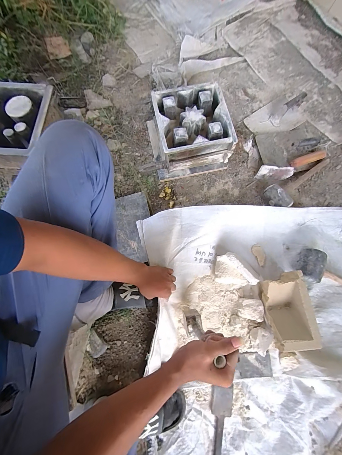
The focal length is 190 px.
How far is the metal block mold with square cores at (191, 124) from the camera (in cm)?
66.7
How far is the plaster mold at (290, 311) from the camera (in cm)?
56.0
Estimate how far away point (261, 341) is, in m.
0.557
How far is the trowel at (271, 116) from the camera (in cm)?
73.7
